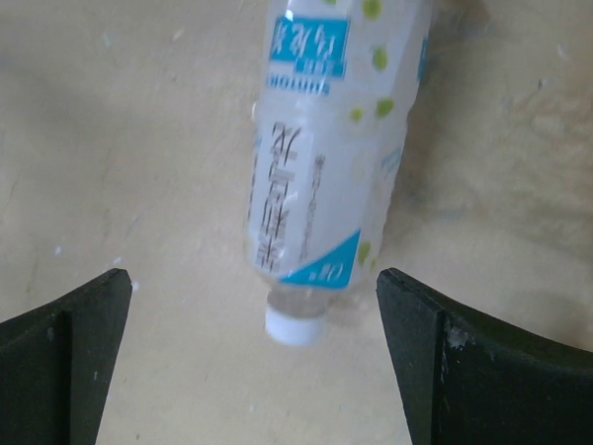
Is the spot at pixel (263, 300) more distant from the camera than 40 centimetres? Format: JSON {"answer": false}
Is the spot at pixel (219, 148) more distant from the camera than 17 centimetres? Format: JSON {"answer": true}
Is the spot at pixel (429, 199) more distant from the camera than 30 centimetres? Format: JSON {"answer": false}
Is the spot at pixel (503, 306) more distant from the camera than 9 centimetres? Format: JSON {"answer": true}
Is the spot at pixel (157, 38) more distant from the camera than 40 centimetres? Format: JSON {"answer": false}
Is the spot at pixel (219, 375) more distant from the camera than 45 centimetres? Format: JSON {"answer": false}
